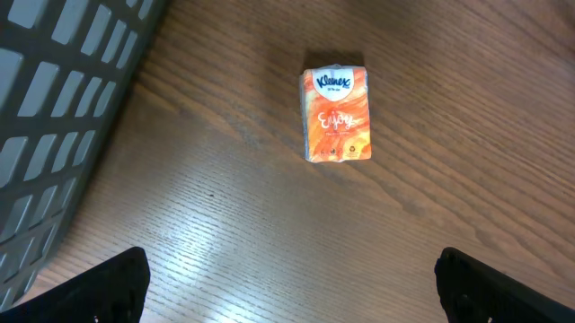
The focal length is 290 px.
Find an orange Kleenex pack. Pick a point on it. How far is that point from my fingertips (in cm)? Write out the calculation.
Where the fingertips would meet: pixel (286, 265), depth ~ 9.5 cm
Orange Kleenex pack: pixel (334, 84), depth ~ 22.9 cm
Ahead = object depth - fingertip depth = 22.9 - 9.5 = 13.4 cm
Right of the fingertips ~ 3.6 cm
Down from the fingertips ~ -9.5 cm
Straight-line distance = sqrt(ahead**2 + right**2 + down**2) = sqrt(13.4**2 + 3.6**2 + (-9.5)**2) = 16.8 cm
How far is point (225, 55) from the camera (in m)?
0.247
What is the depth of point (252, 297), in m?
0.270
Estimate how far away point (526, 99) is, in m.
0.274
